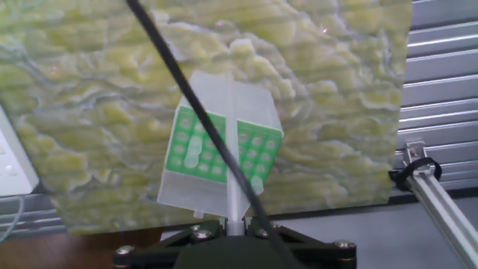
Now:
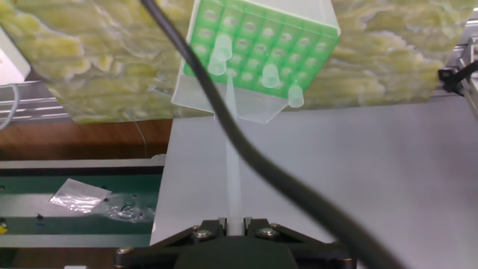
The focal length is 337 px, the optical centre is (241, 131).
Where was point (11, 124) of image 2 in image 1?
[9, 238]
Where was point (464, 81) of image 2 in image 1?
[410, 178]
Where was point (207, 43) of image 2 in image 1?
[183, 144]
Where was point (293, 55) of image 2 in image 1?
[250, 151]
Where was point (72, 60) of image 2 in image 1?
[76, 173]
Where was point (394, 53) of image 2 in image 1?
[346, 158]
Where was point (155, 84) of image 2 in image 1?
[146, 192]
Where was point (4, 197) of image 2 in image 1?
out of view
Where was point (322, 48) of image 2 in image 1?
[271, 145]
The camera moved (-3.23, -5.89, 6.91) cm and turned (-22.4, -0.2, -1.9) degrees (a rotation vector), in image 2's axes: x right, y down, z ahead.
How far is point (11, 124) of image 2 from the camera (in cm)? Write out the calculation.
Match in image 1: (9, 238)
Lens distortion: small
Without the rotation = (9, 238) rotated by (22.4, 0.2, 1.9) degrees = (19, 95)
Parallax in y = 95 − 124 = -29 px
Pixels from centre = 95 − 131 = -36 px
Depth = (focal length × move down − pixels from centre × move ahead) / parallax = (337 × (-5.89) − (-36) × 6.91) / (-29) = (-1984.93 − (-248.76)) / (-29) = -1736.17 / (-29) = 59.9 cm
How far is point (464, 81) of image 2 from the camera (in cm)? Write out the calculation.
Match in image 1: (410, 178)
Lens distortion: small
Without the rotation = (410, 178) rotated by (22.4, 0.2, 1.9) degrees = (415, 50)
Parallax in x = 415 − 464 = -49 px
Pixels from centre = 415 − 241 = 174 px
Depth = (focal length × move right − pixels from centre × move ahead) / parallax = (337 × (-3.23) − 174 × 6.91) / (-49) = (-1088.51 − 1202.34) / (-49) = -2290.85 / (-49) = 46.8 cm
